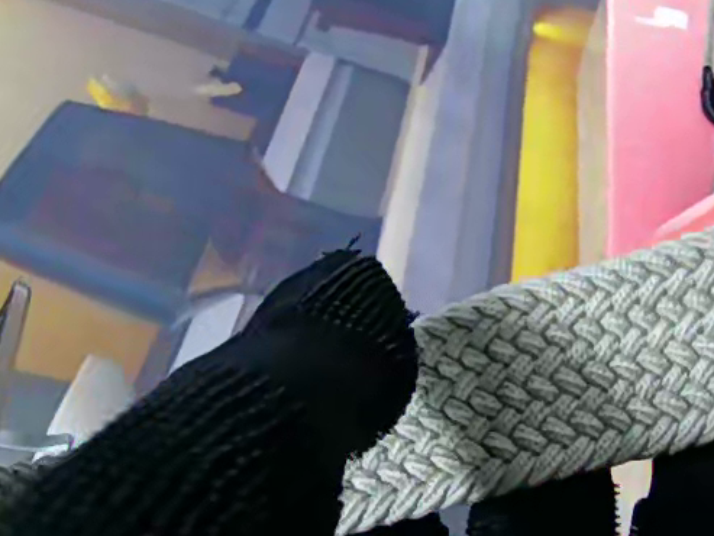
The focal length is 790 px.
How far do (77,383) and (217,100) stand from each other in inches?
11.61

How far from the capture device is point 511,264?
25.59 inches

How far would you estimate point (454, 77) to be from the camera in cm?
80.0

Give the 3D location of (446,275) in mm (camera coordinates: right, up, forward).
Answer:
(73, -7, 628)

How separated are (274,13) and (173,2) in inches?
3.50

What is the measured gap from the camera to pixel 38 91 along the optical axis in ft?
2.194

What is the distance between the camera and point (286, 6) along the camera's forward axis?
32.20 inches

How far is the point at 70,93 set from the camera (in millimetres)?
673

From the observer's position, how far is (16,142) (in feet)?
2.056

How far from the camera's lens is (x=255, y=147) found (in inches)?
26.75

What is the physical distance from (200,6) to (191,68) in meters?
0.092

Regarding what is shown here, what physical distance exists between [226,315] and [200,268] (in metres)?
0.043

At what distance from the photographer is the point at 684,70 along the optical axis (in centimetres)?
37.4

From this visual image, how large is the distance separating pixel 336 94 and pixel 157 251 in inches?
9.82

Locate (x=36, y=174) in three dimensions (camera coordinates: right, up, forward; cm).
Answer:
(-21.3, 6.2, 60.8)

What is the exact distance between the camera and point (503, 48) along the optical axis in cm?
84.0

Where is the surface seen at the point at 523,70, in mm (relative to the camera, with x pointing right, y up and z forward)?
(176, 206, 825)
